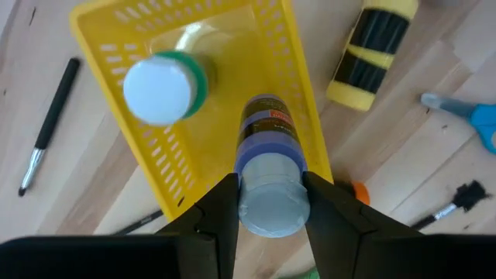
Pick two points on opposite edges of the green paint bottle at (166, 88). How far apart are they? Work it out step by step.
Physical span ≈ 2.6 cm
Opposite edges: (152, 55), (179, 119)
Span in the image = √((179 - 152)² + (119 - 55)²) = 69 px
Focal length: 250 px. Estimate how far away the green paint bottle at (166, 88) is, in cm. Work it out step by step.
Depth = focal length × physical span / span in the image = 250 × 2.6 / 69 = 9.4 cm
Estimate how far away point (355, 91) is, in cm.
17.1
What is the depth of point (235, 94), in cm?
19.9
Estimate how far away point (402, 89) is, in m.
0.203
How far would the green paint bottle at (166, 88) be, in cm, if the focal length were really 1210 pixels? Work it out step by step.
Depth = focal length × physical span / span in the image = 1210 × 2.6 / 69 = 45.6 cm
